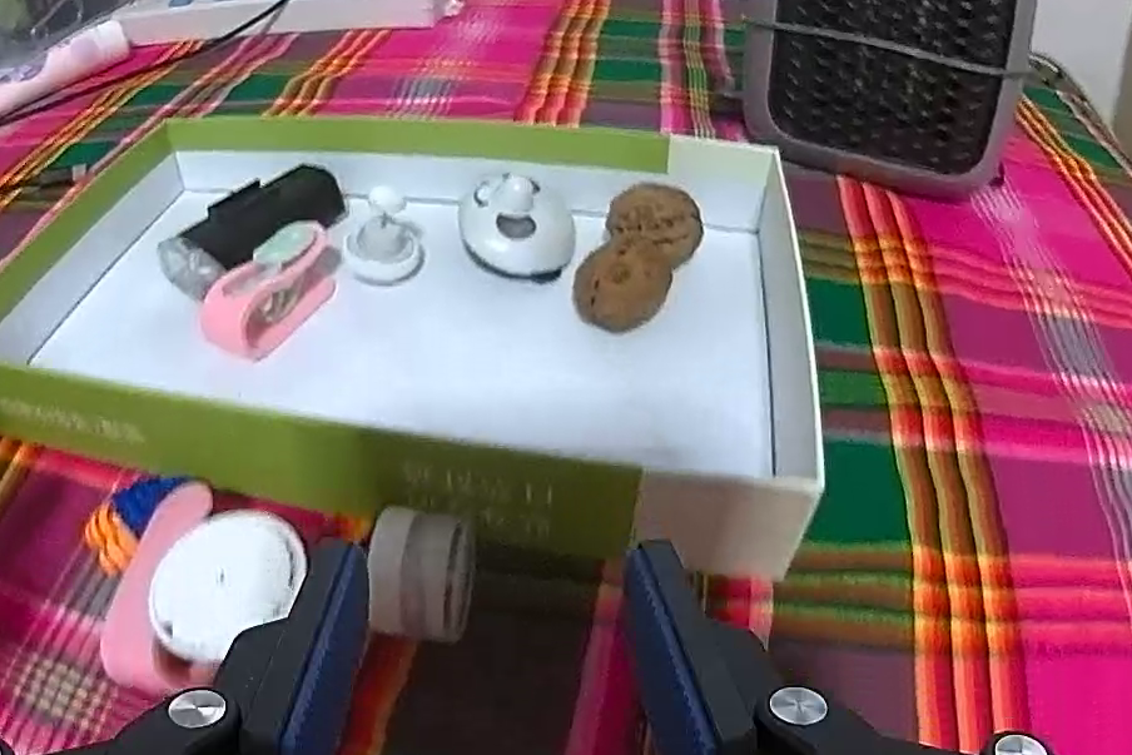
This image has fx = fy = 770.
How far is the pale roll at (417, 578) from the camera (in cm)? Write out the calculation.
True span ≈ 2.6 cm
Edges: (414, 640), (422, 512)
Span in pixels = √((422 - 414)² + (640 - 512)²) = 128 px
Distance from the camera = focal length · true span / span in pixels = 770 · 2.6 / 128 = 15.6 cm
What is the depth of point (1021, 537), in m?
0.164
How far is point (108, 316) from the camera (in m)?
0.247
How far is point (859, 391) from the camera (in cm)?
20.6
